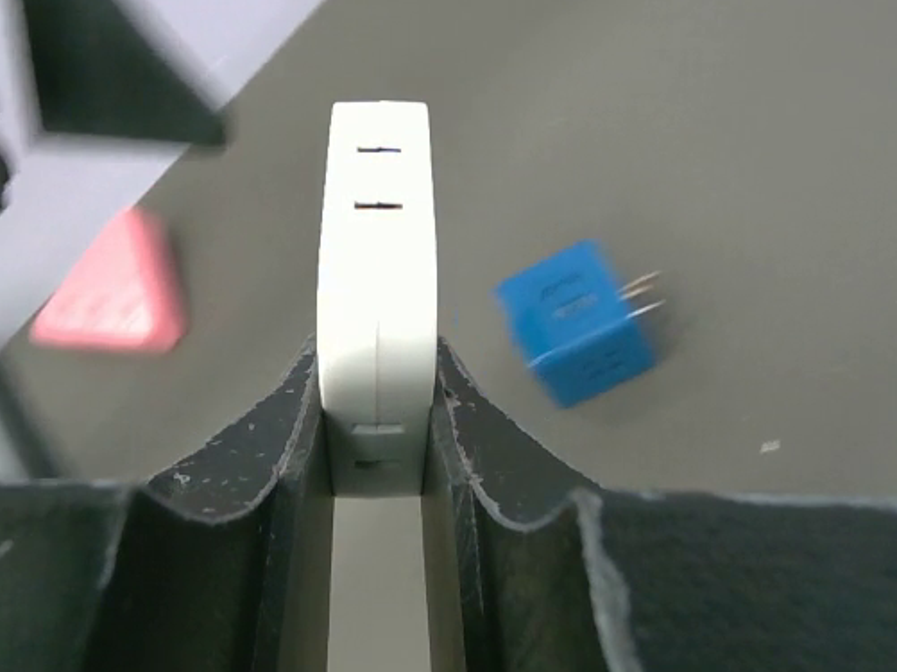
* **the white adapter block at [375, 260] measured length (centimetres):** 7
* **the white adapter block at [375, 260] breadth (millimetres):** 17
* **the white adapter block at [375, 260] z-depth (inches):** 4
